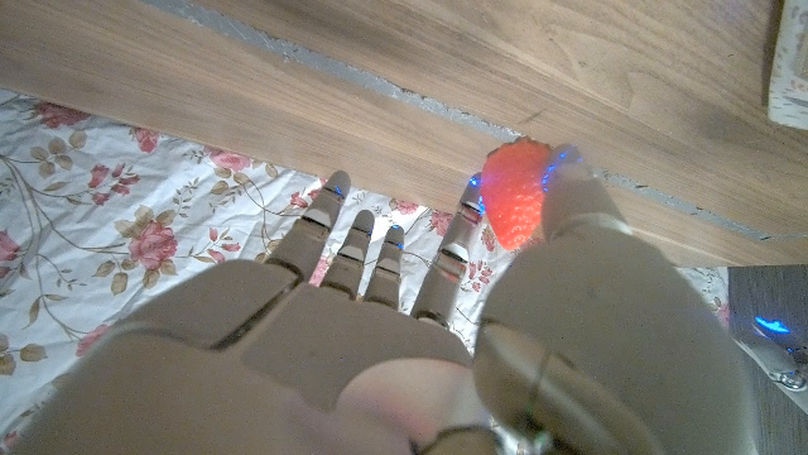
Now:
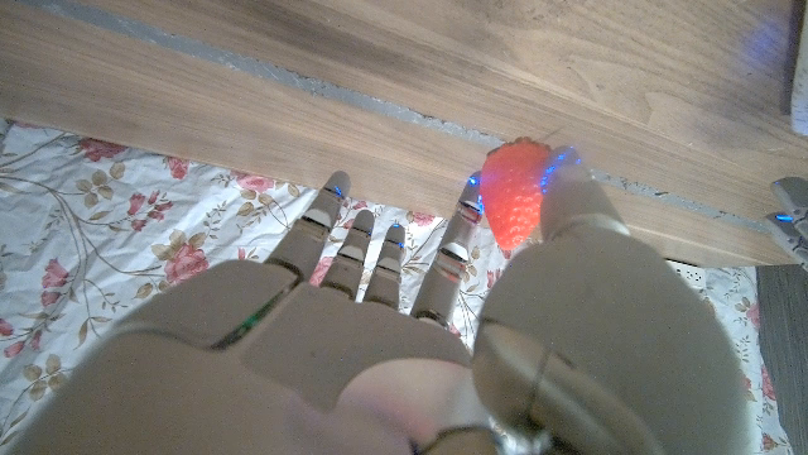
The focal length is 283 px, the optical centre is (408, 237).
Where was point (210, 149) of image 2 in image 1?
[180, 121]
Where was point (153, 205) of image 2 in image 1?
[117, 178]
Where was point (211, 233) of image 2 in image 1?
[181, 211]
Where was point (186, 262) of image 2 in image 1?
[152, 240]
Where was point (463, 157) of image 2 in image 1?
[445, 139]
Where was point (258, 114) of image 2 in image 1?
[227, 80]
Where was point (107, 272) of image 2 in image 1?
[64, 247]
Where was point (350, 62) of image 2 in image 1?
[322, 22]
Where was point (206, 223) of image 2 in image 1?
[176, 200]
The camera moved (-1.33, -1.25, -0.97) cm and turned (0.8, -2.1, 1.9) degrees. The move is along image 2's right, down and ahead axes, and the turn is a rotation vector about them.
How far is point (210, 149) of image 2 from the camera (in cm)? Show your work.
In image 1: (180, 121)
Lens distortion: small, but non-square pixels can throw off triangulation
Depth: about 37.5 cm
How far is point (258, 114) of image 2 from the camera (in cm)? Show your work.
In image 1: (227, 80)
Lens distortion: small, but non-square pixels can throw off triangulation
Depth: about 28.2 cm
